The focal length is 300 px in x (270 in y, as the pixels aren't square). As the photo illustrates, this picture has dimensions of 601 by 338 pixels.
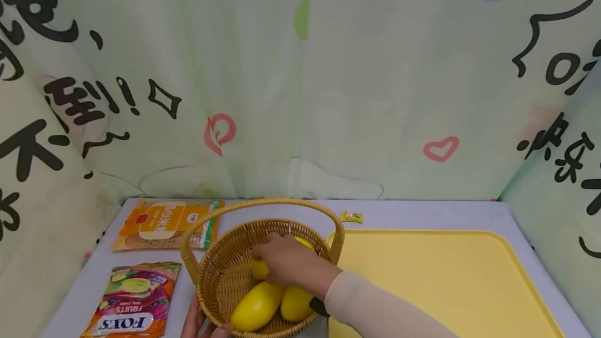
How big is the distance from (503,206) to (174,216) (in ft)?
2.746

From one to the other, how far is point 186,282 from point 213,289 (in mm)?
67

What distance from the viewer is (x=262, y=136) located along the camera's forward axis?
2.176 ft

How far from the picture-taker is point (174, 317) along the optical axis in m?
0.556

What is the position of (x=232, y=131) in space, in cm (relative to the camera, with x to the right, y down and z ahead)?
(-15.2, -9.3, 67.9)

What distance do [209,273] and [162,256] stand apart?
0.142 meters

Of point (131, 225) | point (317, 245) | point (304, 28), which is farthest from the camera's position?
point (131, 225)

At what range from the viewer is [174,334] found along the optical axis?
1.736 ft

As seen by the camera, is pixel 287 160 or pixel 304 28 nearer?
pixel 304 28

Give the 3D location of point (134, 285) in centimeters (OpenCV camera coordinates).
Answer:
(-31.3, 24.5, 57.3)

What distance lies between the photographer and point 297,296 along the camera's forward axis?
1.706 ft

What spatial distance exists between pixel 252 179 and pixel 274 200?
0.338m

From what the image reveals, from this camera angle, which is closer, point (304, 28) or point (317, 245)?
point (304, 28)

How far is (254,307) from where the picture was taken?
1.692 ft

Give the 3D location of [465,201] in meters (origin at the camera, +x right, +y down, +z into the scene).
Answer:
(0.468, 0.104, 0.808)

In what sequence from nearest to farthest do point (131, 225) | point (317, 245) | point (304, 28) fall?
point (304, 28), point (317, 245), point (131, 225)

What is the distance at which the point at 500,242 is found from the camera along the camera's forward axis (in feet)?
2.077

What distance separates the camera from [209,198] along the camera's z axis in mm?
768

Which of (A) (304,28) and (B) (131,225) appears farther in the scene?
(B) (131,225)

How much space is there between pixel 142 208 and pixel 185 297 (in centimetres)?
26.7

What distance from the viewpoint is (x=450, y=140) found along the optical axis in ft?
2.168

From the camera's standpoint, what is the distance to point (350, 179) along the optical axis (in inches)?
29.40

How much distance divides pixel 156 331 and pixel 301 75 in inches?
22.83
